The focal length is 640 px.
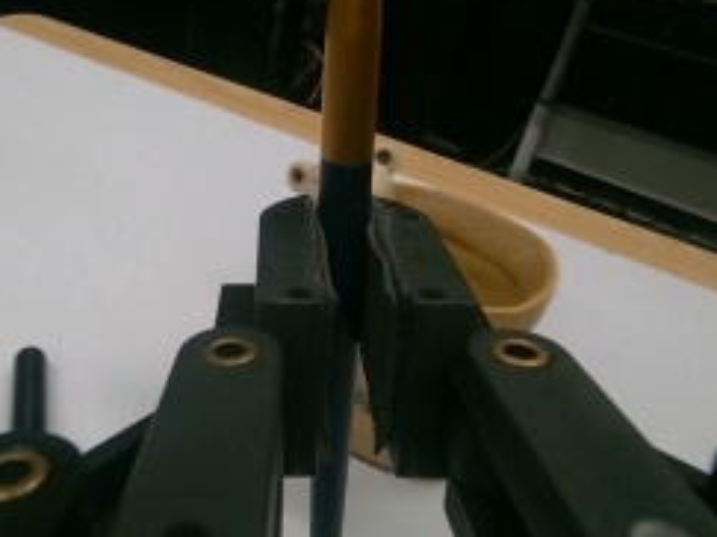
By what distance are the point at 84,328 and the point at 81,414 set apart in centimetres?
4.6

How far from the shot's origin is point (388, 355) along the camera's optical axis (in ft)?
0.27

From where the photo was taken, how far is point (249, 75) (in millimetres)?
1567

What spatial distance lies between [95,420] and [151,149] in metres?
0.22

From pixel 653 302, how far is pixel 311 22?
1.72m

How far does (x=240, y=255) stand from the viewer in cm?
31.8

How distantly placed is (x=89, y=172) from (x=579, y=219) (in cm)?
32.7

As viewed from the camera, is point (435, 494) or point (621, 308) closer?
point (435, 494)

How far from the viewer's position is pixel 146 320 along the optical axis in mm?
266

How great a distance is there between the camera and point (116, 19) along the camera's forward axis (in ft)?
4.84

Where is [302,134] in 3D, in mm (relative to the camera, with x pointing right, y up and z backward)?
(-45, 104, -491)

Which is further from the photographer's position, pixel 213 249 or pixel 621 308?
pixel 621 308

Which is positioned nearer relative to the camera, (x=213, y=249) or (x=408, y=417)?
(x=408, y=417)

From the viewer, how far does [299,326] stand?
7.4 cm

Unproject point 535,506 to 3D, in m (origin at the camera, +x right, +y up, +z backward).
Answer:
(0.015, -0.020, -0.056)

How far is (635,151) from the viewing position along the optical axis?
1573 mm

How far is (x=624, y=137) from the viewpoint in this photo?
1571 mm

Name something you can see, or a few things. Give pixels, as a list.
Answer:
- thin pencil-like stick (349, 30)
